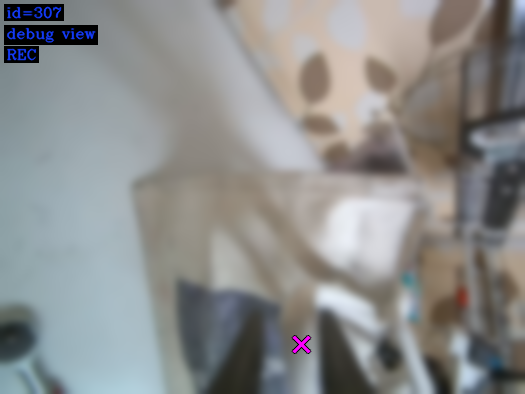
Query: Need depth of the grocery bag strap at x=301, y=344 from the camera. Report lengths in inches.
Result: ~3.2 inches
